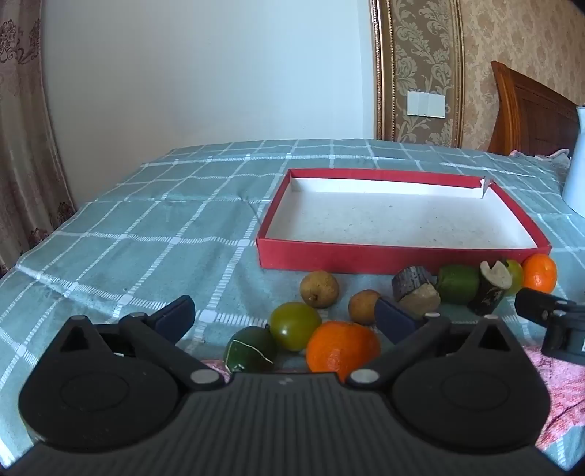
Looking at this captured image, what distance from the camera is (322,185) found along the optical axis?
38.7cm

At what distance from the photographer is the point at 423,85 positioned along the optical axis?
77.1 cm

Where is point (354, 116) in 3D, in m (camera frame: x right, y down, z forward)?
(0.247, -0.412, 0.896)

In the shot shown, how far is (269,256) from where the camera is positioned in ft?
0.790

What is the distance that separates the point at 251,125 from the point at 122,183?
50.4cm

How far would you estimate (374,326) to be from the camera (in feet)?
0.605

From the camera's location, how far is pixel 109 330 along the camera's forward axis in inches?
3.19

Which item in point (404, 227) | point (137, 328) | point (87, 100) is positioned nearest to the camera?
point (137, 328)

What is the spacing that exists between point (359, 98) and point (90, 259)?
36.59 inches

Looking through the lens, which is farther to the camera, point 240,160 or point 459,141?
point 459,141

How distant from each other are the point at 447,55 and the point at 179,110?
0.994 meters

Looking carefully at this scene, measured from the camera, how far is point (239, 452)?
3.7cm

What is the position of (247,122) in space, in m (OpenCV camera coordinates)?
(-0.129, -0.371, 0.874)

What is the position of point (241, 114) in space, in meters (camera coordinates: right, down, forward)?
(-0.148, -0.395, 0.857)

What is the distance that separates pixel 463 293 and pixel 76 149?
1.208m

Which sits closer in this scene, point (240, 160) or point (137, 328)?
point (137, 328)

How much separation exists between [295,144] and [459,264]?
0.538 metres

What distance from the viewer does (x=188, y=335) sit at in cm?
18.7

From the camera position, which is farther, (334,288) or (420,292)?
(334,288)

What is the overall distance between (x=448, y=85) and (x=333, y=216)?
34.75 inches

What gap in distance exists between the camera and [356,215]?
1.066ft

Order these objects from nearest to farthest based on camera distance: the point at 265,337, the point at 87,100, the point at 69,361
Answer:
the point at 69,361
the point at 265,337
the point at 87,100

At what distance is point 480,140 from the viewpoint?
945mm
